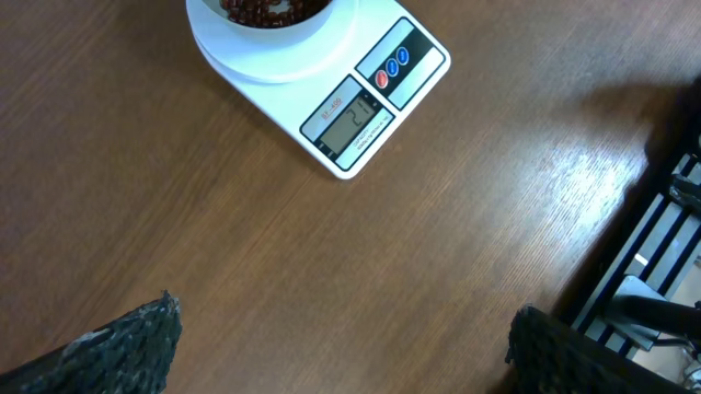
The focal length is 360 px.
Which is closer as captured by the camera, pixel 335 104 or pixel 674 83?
pixel 335 104

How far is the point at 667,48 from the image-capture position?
35.2 centimetres

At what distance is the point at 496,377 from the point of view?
315mm

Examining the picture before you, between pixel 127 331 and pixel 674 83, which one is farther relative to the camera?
pixel 674 83

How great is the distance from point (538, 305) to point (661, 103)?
0.235 metres

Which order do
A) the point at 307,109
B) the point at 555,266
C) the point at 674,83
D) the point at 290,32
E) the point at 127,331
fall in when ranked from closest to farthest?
1. the point at 127,331
2. the point at 290,32
3. the point at 307,109
4. the point at 555,266
5. the point at 674,83

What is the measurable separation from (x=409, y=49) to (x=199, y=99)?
0.194 meters

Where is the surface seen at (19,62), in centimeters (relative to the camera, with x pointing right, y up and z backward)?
(-30.0, 12.2, -31.8)

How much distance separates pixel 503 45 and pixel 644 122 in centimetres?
15.8

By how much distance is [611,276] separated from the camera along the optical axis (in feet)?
1.012

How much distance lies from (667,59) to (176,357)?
541 millimetres

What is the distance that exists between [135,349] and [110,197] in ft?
0.950

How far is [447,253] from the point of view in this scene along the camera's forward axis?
0.322 metres

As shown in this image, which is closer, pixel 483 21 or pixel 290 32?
pixel 290 32

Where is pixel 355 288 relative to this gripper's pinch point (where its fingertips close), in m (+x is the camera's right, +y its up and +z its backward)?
(0.005, -0.047, -0.220)

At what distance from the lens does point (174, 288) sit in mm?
307

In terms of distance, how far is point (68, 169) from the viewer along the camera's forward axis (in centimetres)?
31.2

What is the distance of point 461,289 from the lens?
0.320 meters

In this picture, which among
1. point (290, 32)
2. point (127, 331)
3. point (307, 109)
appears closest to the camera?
point (127, 331)

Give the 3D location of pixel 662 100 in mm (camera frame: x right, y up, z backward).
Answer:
(306, 96, -347)

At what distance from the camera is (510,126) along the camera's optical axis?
0.336 metres

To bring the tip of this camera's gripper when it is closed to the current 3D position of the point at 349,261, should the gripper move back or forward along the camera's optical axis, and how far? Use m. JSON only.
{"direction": "forward", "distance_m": 0.222}

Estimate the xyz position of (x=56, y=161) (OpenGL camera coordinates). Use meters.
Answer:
(-0.261, 0.032, -0.312)

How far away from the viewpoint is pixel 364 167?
325mm

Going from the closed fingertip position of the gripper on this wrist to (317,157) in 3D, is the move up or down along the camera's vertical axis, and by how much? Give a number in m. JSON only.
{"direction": "up", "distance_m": 0.069}

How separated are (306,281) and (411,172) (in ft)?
0.448

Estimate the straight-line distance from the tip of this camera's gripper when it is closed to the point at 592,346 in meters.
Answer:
0.055
